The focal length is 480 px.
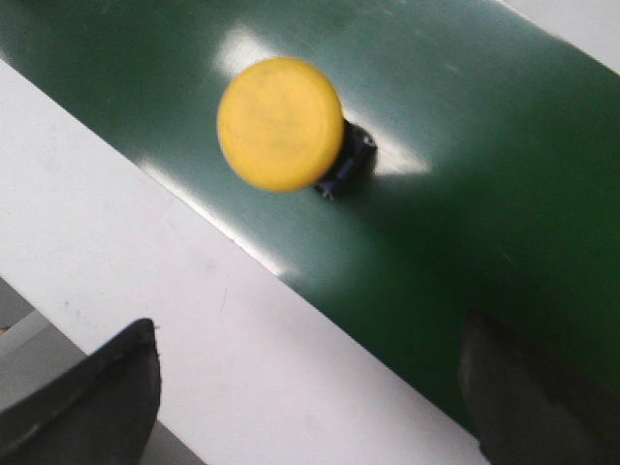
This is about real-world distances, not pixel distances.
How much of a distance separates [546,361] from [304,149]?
76 mm

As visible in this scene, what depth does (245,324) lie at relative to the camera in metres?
0.298

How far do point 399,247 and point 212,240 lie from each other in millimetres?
135

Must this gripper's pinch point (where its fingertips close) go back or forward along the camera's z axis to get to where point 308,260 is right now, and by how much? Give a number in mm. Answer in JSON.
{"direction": "forward", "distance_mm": 99}

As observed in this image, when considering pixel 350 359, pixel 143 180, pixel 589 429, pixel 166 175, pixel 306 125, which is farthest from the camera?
pixel 143 180

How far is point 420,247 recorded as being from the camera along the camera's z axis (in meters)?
0.205

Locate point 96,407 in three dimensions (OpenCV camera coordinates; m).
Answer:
(-0.036, 0.032, 0.083)

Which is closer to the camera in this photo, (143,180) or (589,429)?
(589,429)

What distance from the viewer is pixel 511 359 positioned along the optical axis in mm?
90

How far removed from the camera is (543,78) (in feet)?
0.627

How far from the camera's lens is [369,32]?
0.671 ft

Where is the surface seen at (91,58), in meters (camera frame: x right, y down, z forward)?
(-0.104, -0.079, 0.233)

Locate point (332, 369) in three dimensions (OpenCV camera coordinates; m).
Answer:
(0.015, 0.089, 0.287)

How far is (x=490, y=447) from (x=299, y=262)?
127 mm

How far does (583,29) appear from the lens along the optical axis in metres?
0.244

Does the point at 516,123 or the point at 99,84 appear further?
the point at 99,84

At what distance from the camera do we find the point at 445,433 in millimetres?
274

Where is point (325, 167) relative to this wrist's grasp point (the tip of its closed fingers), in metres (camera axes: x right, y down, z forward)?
(0.002, -0.047, 0.016)

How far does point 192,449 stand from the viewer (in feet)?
1.014

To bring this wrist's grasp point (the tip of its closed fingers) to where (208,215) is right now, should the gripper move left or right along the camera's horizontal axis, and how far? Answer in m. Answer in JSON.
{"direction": "left", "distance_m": 0.049}

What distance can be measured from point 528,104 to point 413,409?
0.587ft

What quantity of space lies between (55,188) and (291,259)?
19.4 centimetres

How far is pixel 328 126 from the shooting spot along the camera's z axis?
0.422 ft

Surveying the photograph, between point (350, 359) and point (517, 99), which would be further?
point (350, 359)

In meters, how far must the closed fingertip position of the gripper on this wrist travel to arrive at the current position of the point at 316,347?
0.177

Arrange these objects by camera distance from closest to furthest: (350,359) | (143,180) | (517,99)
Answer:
(517,99)
(350,359)
(143,180)

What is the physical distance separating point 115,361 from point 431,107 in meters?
0.160
